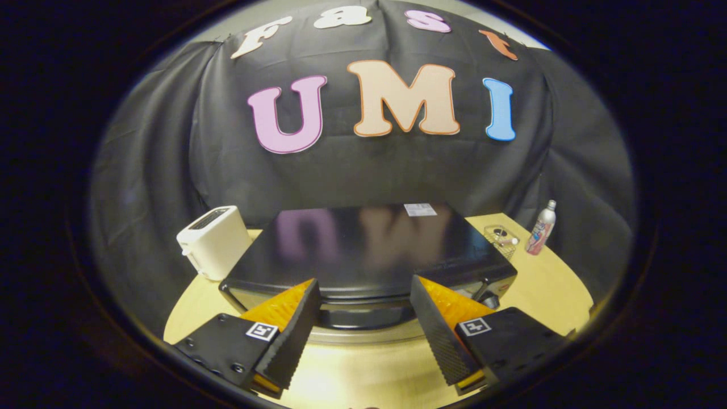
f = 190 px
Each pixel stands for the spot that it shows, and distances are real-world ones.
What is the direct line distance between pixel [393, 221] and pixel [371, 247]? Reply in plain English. About 7.1 cm, straight-line.
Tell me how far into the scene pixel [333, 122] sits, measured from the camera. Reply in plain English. Its depth is about 52.0 cm.
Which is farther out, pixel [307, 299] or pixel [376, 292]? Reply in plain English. Pixel [376, 292].
